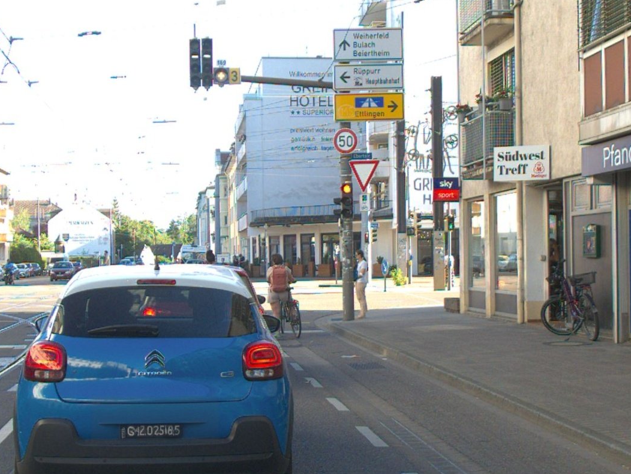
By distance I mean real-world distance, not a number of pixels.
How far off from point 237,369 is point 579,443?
12.5ft

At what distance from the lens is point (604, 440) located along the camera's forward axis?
310 inches

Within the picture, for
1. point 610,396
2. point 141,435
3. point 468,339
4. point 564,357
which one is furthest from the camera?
point 468,339

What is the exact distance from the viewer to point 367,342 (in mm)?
17804

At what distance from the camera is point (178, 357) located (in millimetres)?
5527

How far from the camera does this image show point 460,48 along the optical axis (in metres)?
23.6

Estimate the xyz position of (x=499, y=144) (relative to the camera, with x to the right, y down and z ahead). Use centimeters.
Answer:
(364, -175, 1949)

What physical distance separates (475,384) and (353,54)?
13.5 meters

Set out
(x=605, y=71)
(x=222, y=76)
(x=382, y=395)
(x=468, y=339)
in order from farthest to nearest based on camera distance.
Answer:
1. (x=222, y=76)
2. (x=468, y=339)
3. (x=605, y=71)
4. (x=382, y=395)

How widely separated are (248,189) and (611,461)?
67.2 meters

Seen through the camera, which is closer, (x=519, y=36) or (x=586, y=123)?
(x=586, y=123)

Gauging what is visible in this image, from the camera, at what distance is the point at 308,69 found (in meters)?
74.7

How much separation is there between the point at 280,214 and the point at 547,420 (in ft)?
214

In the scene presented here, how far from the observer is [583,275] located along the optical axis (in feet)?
51.2

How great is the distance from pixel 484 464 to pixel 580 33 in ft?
29.9

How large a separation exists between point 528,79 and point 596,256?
14.3ft

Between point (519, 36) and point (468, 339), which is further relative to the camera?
point (519, 36)

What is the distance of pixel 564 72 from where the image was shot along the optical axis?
1730 cm

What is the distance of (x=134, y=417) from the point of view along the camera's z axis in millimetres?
5438

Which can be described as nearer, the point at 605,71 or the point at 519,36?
the point at 605,71

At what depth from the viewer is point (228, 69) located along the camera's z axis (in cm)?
2281

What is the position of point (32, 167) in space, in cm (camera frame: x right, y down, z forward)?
(-1204, -281, 4062)

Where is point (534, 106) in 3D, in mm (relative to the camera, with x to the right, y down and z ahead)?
(4158, -2377, 18796)
